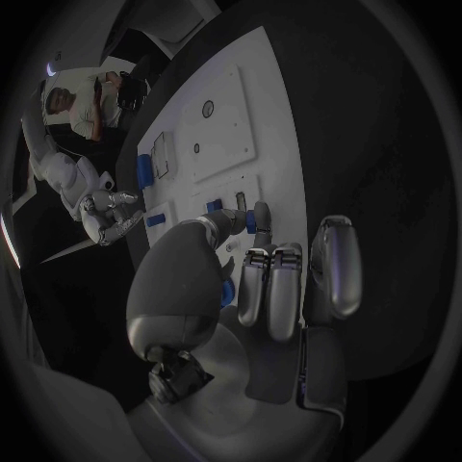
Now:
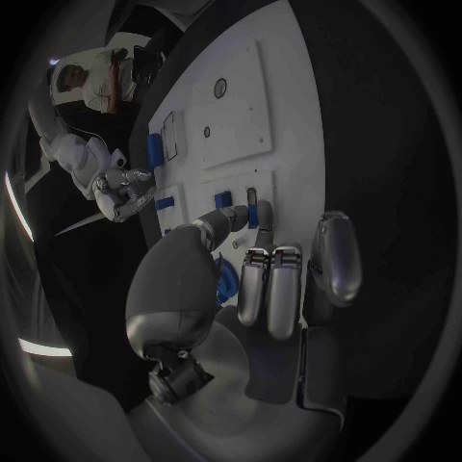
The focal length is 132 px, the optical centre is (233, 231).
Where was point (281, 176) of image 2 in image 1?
[265, 179]
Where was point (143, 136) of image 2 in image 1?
[132, 158]
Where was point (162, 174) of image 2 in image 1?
[152, 193]
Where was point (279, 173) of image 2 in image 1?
[263, 176]
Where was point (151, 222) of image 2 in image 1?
[140, 245]
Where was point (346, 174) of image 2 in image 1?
[320, 167]
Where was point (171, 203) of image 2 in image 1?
[162, 220]
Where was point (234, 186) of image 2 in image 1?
[224, 193]
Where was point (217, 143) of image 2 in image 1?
[206, 157]
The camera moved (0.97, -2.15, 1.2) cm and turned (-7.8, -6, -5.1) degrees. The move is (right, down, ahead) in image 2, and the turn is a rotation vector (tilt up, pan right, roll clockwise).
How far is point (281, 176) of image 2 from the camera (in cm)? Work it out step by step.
In image 1: (265, 179)
Lens distortion: too large to triangulate
Depth ≈ 13.5 cm
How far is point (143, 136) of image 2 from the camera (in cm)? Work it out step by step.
In image 1: (132, 158)
Lens distortion: too large to triangulate
Depth ≈ 35.7 cm
